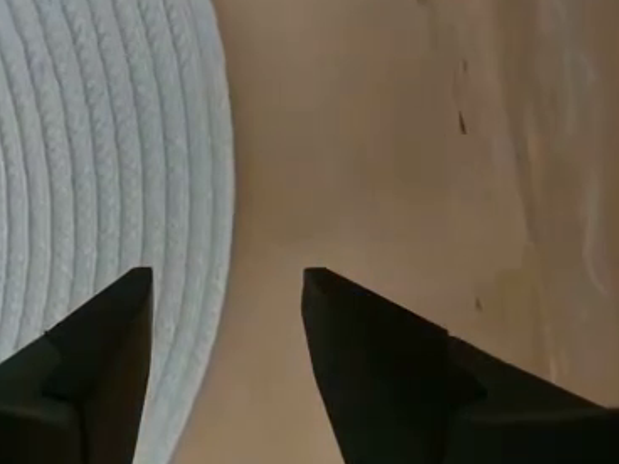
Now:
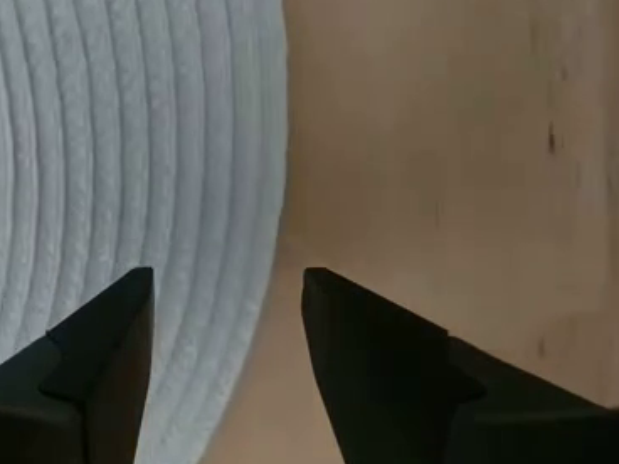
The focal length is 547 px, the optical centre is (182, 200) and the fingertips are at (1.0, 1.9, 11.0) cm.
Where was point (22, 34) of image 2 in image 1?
[5, 68]
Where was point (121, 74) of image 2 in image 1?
[89, 94]
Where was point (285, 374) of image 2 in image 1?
[254, 342]
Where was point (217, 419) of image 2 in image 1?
[198, 386]
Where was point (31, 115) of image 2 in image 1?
[17, 134]
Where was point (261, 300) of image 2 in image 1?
[225, 277]
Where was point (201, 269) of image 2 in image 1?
[171, 254]
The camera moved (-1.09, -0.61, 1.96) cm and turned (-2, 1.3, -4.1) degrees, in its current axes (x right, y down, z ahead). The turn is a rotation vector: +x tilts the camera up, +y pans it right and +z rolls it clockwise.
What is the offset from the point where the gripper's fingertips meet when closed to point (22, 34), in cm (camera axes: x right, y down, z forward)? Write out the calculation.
Same point in image 1: (5, 68)
Lens distortion: small
Corrected for the turn = (5, 68) rotated by (2, -1.3, 4.1) degrees = (0, 34)
Disparity in x = 0 - 22 = -22 px
Pixels from centre = 0 - 182 = -182 px
Depth = (focal length * move right - pixels from centre * move ahead) / disparity = (547 * (-1.09) - (-182) * 1.96) / (-22) = (-596.23 - (-356.72)) / (-22) = -239.51 / (-22) = 10.9 cm
Right of the camera = (x - centre x) * depth / focal length = (22 - 182) * 10.9 / 547 = -3.2 cm
Down from the camera = (y - centre y) * depth / focal length = (34 - 200) * 10.9 / 547 = -3.3 cm
From the fingertips = (right, down, depth) - fingertips = (-3.2, -3.3, 10.9) - (1.0, 1.9, 11.0) = (-4.2, -5.2, -0.1) cm
Is that point where the fingertips would close? no
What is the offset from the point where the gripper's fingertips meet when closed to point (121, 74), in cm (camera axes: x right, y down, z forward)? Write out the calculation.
Same point in image 1: (89, 94)
Lens distortion: small
Corrected for the turn = (89, 94) rotated by (2, -1.3, 4.1) degrees = (84, 67)
Disparity in x = 84 - 121 = -37 px
Pixels from centre = 84 - 182 = -98 px
Depth = (focal length * move right - pixels from centre * move ahead) / disparity = (547 * (-1.09) - (-98) * 1.96) / (-37) = (-596.23 - (-192.08)) / (-37) = -404.15 / (-37) = 10.9 cm
Right of the camera = (x - centre x) * depth / focal length = (121 - 182) * 10.9 / 547 = -1.2 cm
Down from the camera = (y - centre y) * depth / focal length = (74 - 200) * 10.9 / 547 = -2.5 cm
From the fingertips = (right, down, depth) - fingertips = (-1.2, -2.5, 10.9) - (1.0, 1.9, 11.0) = (-2.2, -4.4, -0.1) cm
Is that point where the fingertips would close? no
